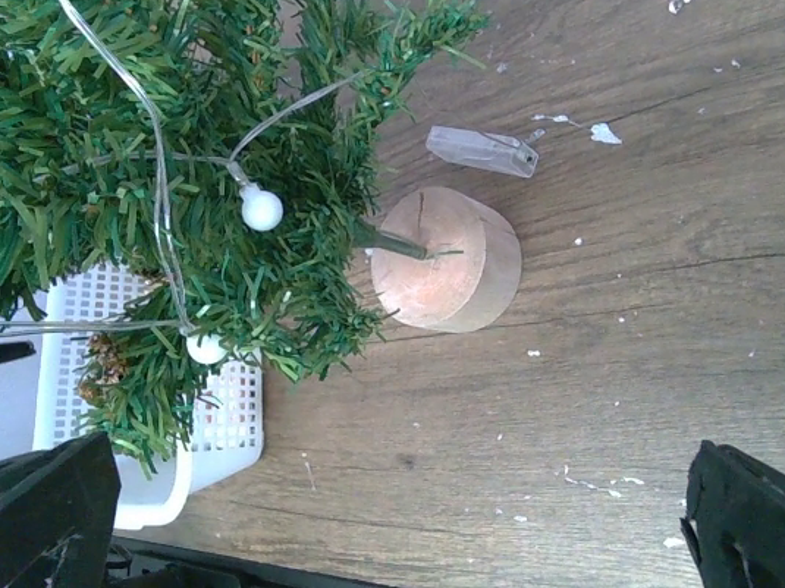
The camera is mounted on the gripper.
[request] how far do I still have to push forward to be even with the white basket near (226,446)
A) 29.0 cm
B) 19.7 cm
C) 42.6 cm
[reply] A) 29.0 cm
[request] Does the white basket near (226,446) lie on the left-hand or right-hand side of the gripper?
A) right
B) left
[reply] B) left
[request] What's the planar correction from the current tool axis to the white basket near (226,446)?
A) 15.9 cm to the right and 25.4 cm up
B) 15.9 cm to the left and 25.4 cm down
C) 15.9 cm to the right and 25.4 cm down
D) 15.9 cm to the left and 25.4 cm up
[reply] B) 15.9 cm to the left and 25.4 cm down
